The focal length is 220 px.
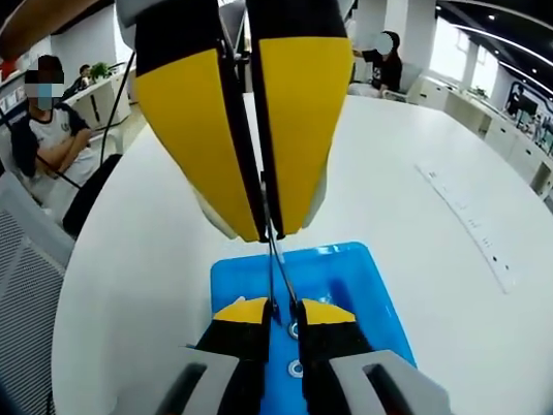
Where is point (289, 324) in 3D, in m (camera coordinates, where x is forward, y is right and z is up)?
(0.164, 0.010, -0.098)

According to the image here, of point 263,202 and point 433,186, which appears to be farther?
point 433,186

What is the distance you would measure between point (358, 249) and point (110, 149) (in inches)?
50.67

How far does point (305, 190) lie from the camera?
50mm

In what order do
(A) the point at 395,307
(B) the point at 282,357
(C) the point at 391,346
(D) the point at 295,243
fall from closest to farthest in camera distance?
(C) the point at 391,346 → (B) the point at 282,357 → (A) the point at 395,307 → (D) the point at 295,243

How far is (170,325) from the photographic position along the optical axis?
0.521 ft

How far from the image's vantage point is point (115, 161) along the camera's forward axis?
69.7 cm

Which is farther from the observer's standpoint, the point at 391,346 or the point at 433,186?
the point at 433,186

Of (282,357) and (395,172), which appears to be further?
(395,172)

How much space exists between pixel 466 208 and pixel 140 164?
1.923ft

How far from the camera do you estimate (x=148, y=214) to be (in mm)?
254

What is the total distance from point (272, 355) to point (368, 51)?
2358 millimetres

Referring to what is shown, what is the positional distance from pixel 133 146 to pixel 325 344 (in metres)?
0.50

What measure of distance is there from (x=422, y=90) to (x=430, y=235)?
12.217 feet

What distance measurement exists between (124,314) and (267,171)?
0.22m

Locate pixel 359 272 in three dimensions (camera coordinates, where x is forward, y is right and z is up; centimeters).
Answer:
(16.5, 6.7, -5.3)

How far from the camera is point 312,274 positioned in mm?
181

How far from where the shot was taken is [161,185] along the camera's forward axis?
296 mm

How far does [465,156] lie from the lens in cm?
41.5

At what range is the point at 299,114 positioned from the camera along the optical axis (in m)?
0.04

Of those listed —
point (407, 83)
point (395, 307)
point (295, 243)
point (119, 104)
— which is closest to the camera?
point (395, 307)

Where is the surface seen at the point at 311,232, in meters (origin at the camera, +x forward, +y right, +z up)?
(0.241, 0.039, -0.028)

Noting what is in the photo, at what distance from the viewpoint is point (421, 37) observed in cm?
244.0
